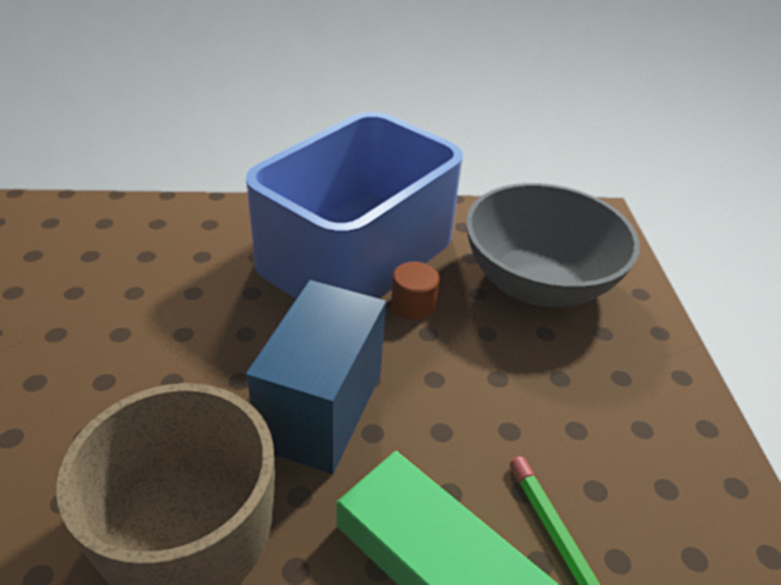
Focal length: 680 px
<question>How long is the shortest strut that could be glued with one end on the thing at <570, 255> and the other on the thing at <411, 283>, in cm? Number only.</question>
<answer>2.5</answer>
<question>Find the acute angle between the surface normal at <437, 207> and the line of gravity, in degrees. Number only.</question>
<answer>90</answer>
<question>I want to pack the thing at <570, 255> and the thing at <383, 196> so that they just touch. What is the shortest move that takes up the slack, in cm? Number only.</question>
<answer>1.3</answer>
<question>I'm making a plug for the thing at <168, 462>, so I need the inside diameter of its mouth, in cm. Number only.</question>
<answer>7.2</answer>
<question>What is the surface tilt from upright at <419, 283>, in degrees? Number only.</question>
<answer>89</answer>
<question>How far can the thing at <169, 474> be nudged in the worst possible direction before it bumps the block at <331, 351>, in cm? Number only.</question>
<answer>0.7</answer>
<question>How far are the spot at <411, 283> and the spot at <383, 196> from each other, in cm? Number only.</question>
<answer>11.8</answer>
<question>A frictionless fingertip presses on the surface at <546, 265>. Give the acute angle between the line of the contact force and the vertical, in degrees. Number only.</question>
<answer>0</answer>
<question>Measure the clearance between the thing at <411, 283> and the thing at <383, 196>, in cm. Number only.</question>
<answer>0.5</answer>
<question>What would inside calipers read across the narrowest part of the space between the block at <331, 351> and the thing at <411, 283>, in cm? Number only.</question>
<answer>4.6</answer>
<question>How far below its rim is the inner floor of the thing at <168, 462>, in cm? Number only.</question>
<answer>4.5</answer>
